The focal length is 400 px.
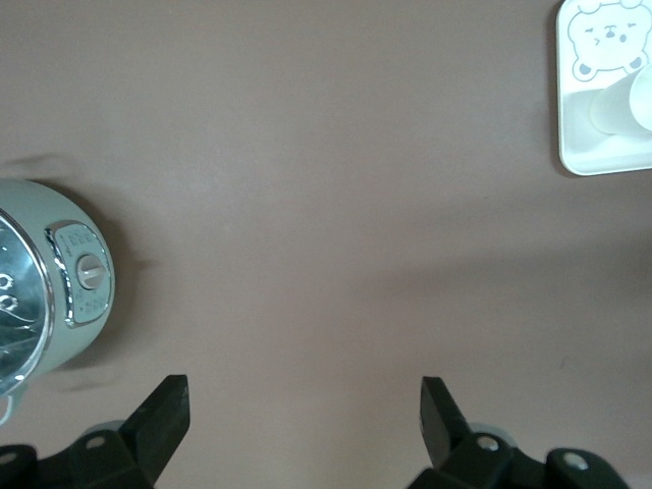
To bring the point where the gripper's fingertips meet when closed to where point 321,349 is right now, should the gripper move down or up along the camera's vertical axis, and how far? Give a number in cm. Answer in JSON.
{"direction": "down", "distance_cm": 7.8}

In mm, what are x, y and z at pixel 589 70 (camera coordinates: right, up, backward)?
(326, 223, -490)

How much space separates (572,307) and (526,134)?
242 mm

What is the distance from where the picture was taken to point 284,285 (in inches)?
21.07

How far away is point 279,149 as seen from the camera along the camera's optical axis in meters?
0.51

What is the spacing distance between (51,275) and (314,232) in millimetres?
297

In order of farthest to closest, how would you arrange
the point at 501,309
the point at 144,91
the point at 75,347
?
the point at 501,309 → the point at 144,91 → the point at 75,347

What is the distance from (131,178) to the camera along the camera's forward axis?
0.52 m

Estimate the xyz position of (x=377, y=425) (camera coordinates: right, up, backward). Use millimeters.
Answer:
(69, -253, -565)

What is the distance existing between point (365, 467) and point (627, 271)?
1.497 ft

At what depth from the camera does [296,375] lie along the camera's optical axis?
55.4 centimetres

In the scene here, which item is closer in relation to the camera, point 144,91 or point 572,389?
point 144,91

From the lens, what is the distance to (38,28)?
1.603 ft

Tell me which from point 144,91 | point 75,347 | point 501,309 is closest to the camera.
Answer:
point 75,347

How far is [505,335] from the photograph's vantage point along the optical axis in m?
0.54

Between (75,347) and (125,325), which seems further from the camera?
(125,325)

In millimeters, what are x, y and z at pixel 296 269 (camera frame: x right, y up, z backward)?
(-43, -28, -532)

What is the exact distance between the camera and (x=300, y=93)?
1.635 ft

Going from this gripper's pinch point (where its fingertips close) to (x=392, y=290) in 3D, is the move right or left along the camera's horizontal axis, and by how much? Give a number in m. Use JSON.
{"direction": "right", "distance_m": 0.096}

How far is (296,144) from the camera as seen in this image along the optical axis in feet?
1.66

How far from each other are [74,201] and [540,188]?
0.61 metres

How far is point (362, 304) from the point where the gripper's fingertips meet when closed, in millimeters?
378

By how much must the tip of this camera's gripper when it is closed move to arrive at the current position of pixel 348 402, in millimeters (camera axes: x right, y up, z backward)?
(38, -157, -396)

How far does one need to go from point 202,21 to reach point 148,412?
0.50 meters

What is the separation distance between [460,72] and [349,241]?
0.26m

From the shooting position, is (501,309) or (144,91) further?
(501,309)

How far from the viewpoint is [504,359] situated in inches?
21.59
